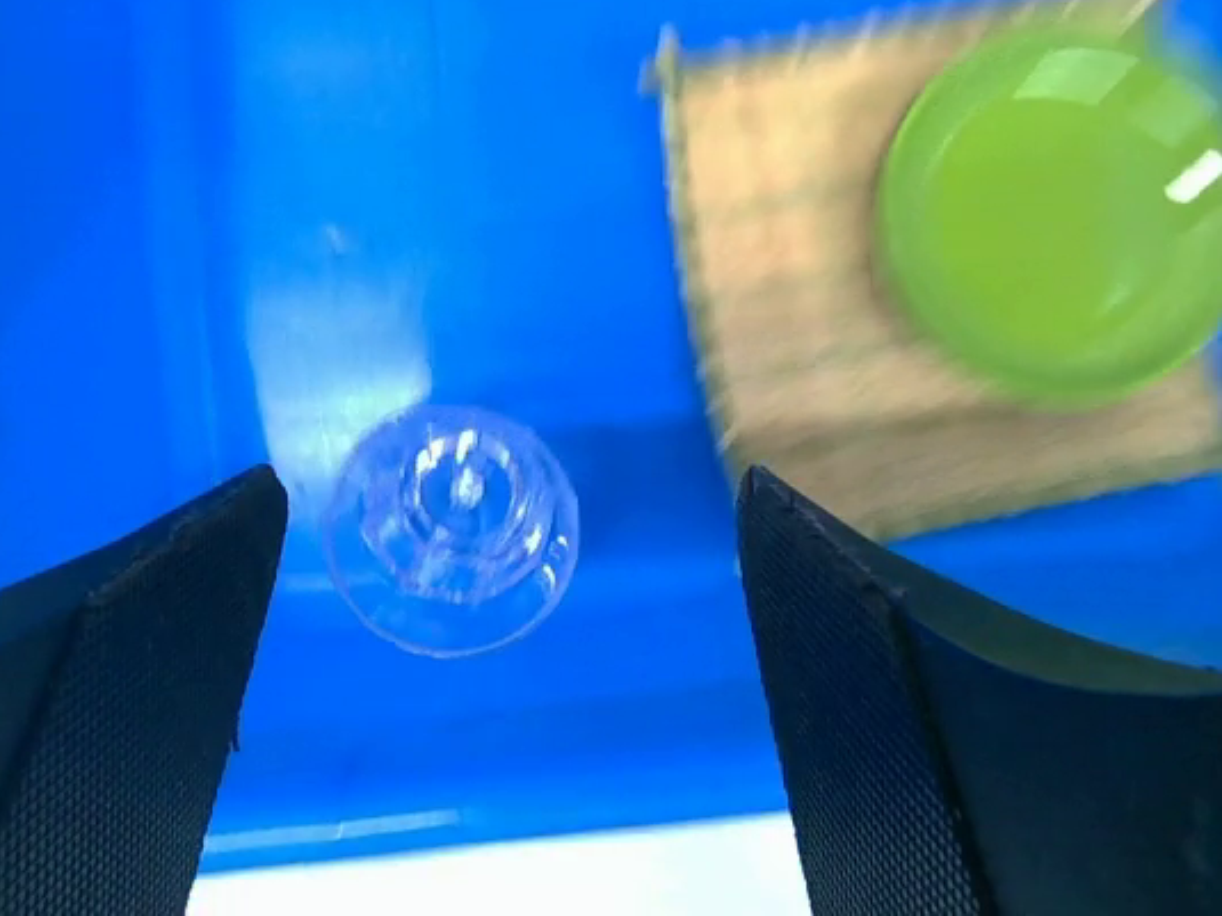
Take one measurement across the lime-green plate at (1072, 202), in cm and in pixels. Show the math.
True size ≈ 14.7 cm
Edge pixels: (1070, 30), (1070, 403)
Size in the image = 403 - 30 = 373 px
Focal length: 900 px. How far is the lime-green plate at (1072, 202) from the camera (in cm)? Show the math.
Depth = focal length × true size / size in the image = 900 × 14.7 / 373 = 35.5 cm
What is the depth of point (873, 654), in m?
0.09
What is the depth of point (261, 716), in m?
0.32
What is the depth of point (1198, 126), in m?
0.35
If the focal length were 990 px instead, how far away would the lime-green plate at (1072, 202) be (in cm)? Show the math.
Depth = focal length × true size / size in the image = 990 × 14.7 / 373 = 39.0 cm
